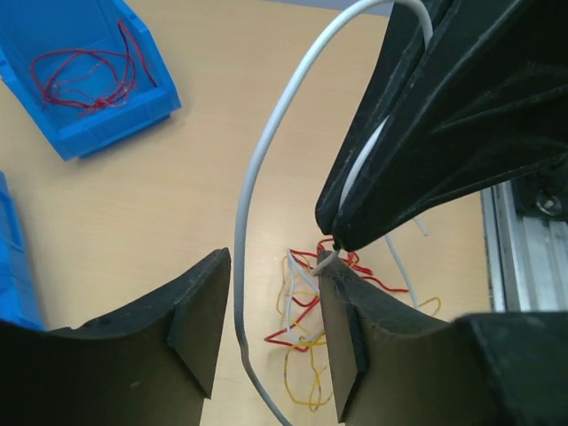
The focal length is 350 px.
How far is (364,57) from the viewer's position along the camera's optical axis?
1.750ft

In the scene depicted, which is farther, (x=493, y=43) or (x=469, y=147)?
(x=469, y=147)

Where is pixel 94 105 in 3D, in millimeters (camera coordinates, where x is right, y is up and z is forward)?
(-253, 149, 453)

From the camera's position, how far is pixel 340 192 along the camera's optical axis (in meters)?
0.089

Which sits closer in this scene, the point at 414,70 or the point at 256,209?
the point at 414,70

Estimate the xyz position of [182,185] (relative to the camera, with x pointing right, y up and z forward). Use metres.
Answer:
(-0.124, 0.039, 0.413)

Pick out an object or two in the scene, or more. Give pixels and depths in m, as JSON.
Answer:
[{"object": "smaller blue bin", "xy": [115, 124], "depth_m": 0.404}]

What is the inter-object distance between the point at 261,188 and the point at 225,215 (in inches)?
2.11

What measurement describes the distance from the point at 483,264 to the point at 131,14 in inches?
18.90

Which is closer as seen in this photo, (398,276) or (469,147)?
(469,147)

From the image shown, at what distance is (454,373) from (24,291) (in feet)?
1.217

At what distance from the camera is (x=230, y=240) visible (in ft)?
1.246

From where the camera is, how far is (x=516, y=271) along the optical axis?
1.193 feet

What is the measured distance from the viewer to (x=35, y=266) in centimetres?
36.0

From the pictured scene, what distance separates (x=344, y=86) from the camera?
500 mm

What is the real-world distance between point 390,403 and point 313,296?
29.6 centimetres

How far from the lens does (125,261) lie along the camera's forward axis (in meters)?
0.365

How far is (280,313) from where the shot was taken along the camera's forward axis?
0.343 m
